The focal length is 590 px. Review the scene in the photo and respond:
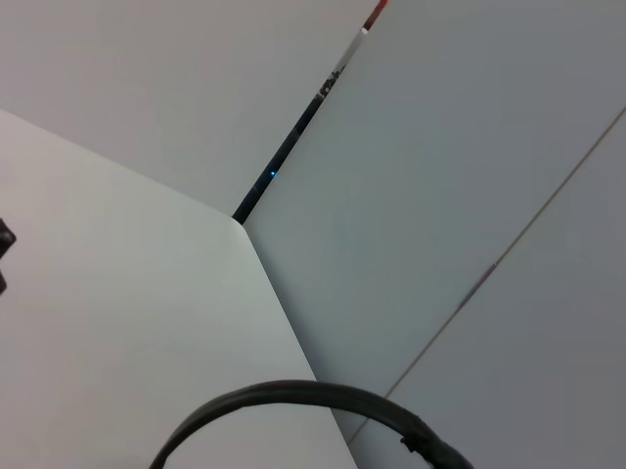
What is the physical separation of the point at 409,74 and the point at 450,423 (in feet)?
1.254

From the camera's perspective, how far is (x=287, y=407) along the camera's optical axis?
50.7 centimetres

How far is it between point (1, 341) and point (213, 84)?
0.435 meters

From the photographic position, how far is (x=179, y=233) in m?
0.671

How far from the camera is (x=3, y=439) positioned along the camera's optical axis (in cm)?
31.2

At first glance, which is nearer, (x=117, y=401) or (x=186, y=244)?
(x=117, y=401)

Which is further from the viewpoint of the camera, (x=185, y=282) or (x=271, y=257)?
(x=271, y=257)

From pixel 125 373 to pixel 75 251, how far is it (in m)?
0.142

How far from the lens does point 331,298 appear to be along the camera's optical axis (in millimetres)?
639

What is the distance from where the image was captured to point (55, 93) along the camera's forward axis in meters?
0.667

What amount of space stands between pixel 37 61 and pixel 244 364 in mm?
403

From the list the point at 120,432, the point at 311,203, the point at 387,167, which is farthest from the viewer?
the point at 311,203

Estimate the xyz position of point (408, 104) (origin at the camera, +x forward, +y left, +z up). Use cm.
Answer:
(64.9, -9.7, 14.5)

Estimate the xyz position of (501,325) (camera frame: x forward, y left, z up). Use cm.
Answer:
(46.3, -14.1, -7.0)

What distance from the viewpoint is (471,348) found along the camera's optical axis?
1.565 feet

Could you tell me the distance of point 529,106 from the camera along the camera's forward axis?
51.5 cm

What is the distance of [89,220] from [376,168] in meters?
0.301

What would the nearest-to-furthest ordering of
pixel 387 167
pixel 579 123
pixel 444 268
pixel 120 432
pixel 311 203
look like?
1. pixel 120 432
2. pixel 579 123
3. pixel 444 268
4. pixel 387 167
5. pixel 311 203

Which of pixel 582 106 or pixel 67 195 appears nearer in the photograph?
pixel 582 106

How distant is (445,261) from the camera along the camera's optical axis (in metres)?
0.530

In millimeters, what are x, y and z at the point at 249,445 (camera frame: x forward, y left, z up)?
(435, 51, -153)

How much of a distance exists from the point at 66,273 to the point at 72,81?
0.290 metres

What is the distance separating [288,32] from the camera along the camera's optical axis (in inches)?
28.19
